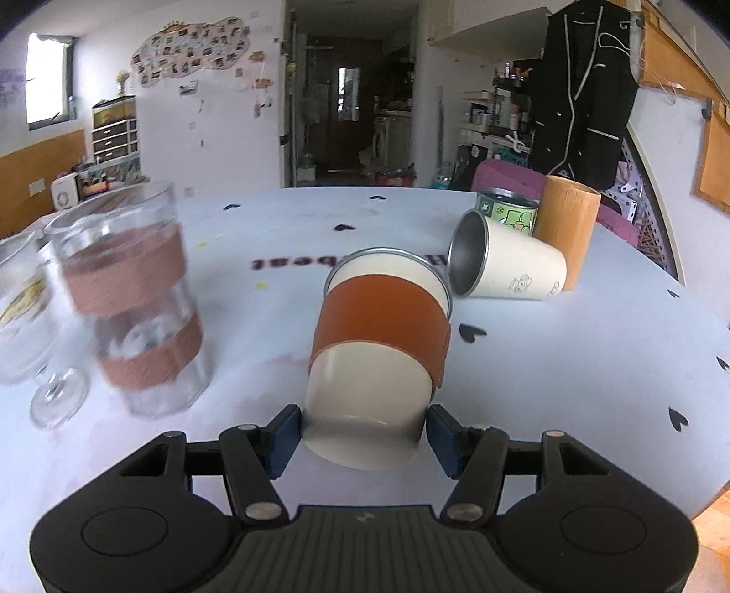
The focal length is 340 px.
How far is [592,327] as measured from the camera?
0.947 ft

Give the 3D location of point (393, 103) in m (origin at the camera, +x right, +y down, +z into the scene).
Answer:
(0.325, -2.579, 3.205)

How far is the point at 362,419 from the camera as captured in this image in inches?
4.77

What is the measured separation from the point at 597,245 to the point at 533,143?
27.30 inches

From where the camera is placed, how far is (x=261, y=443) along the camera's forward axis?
101 mm

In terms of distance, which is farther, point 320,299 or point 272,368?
point 320,299

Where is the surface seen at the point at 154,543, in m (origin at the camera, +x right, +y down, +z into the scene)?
(-0.039, 0.039, 0.045)

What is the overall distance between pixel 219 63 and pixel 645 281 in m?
2.61

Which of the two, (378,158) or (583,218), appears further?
(378,158)

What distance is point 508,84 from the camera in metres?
1.21

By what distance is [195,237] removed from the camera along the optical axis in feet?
1.33

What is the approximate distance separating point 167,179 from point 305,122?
2.18 meters

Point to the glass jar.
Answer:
[132, 301]

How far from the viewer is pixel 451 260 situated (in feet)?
1.09

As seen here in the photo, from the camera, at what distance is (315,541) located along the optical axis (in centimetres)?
5.2

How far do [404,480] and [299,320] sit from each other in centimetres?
15.4

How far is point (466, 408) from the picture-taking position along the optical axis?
0.21m

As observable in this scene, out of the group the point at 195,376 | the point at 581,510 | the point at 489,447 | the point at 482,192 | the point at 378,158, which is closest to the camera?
the point at 581,510
